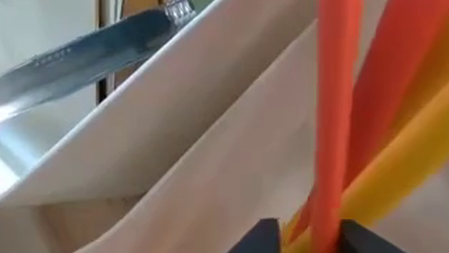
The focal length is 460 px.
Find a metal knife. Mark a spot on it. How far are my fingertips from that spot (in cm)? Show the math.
Where the fingertips would meet: pixel (315, 234), depth: about 10.9 cm
Metal knife: pixel (51, 64), depth: about 16.5 cm
Forward = object depth - fingertip depth = 16.5 - 10.9 = 5.6 cm
Right of the fingertips: about -9.0 cm
Down from the fingertips: about -5.2 cm
Total distance = sqrt(forward^2 + right^2 + down^2) = sqrt(5.6^2 + (-9.0)^2 + (-5.2)^2) = 11.8 cm
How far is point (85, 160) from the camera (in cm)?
12.9
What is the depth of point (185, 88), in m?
0.13
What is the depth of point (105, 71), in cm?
16.9
